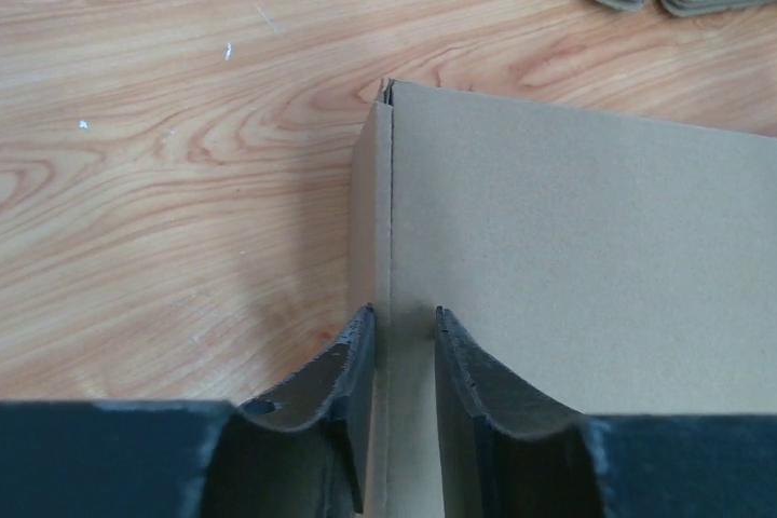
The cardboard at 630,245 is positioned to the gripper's right.
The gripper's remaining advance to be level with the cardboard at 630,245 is 3.4 centimetres.
